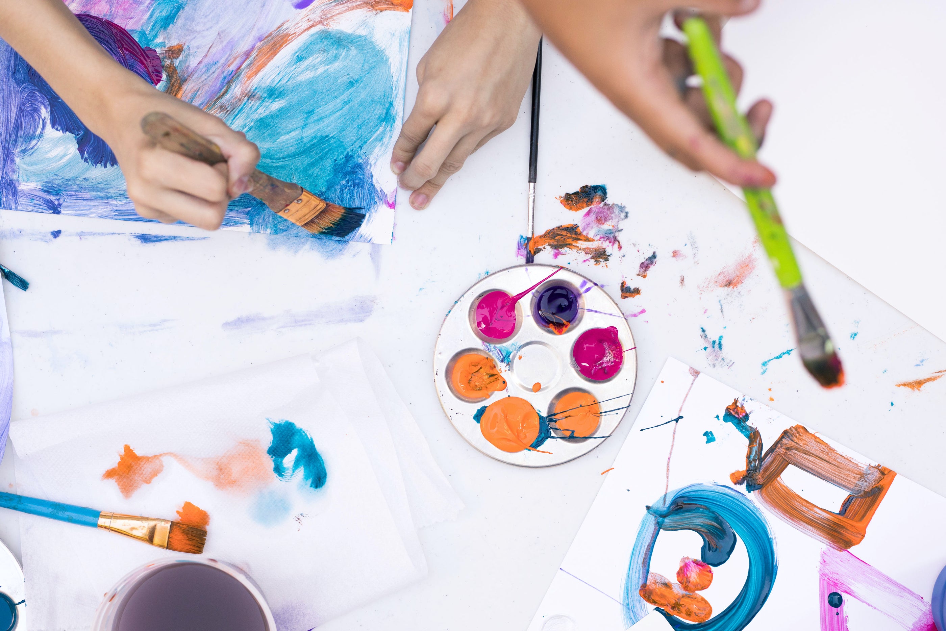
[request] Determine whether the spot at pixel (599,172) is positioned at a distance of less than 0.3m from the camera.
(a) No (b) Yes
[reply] a
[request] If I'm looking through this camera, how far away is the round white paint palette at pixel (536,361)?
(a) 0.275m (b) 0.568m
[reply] b
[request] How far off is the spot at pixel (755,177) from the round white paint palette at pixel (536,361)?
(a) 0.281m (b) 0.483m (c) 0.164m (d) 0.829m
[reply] a
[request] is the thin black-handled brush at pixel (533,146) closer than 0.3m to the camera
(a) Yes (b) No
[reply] b
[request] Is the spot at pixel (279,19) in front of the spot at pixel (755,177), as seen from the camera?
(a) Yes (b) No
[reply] b
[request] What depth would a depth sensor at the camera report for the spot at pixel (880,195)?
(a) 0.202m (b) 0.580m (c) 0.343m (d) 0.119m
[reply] b
